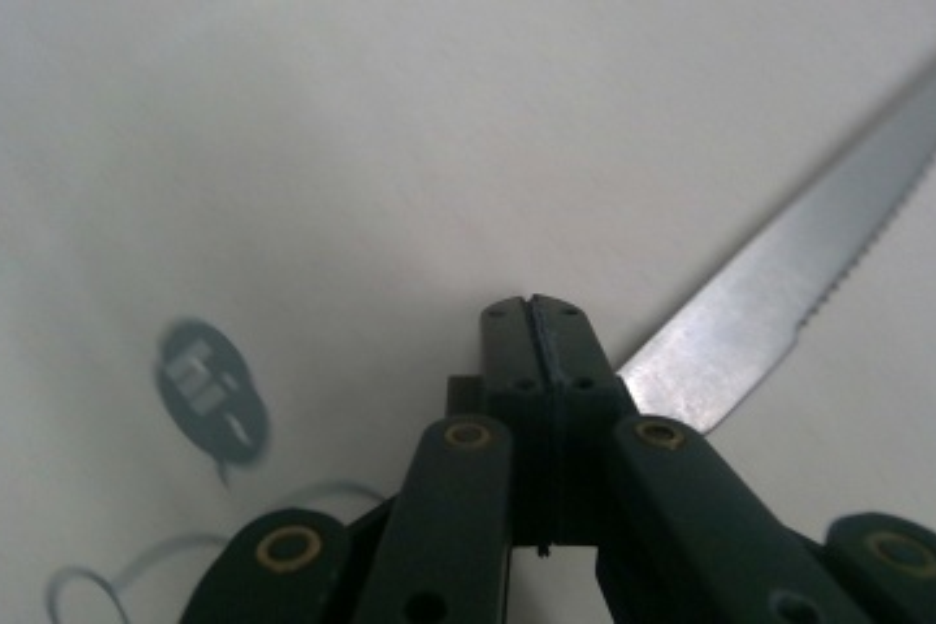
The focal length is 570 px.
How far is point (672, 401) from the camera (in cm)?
10.8
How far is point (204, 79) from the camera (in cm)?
11.5
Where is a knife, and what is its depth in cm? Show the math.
Pixel: (726, 339)
Edges: (799, 191), (862, 253)
Size in pixels = √((862 - 799)² + (253 - 191)²) = 88 px
Physical size ≈ 1.7 cm
Depth = focal length × physical size / size in pixels = 570 × 1.7 / 88 = 11.0 cm
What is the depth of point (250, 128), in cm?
11.4
